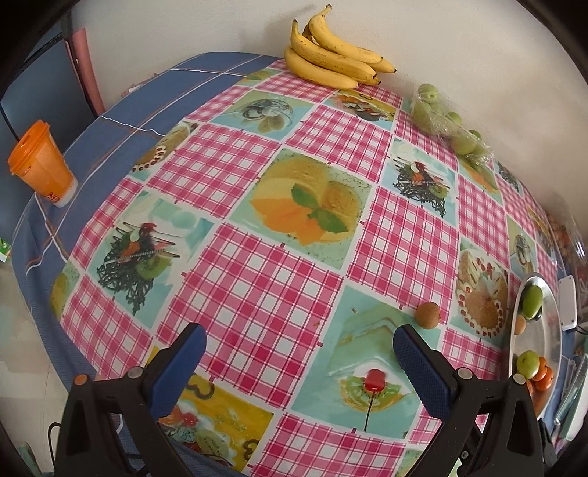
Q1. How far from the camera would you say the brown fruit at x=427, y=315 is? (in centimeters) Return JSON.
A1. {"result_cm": 16.8}

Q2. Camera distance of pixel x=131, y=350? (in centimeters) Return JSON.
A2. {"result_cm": 14.5}

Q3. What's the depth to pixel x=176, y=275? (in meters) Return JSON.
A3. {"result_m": 0.175}

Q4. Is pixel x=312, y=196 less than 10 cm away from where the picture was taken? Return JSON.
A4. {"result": false}

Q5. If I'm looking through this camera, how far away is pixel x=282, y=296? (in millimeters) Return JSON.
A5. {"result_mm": 181}

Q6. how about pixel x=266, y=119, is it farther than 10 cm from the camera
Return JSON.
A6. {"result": true}

